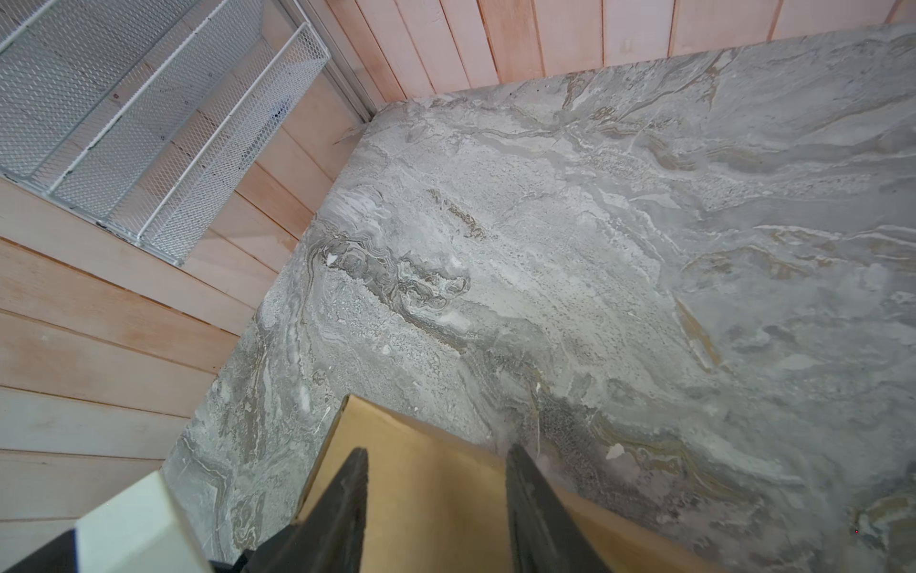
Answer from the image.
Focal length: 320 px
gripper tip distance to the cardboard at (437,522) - 0.030 metres
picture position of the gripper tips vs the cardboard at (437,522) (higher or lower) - higher
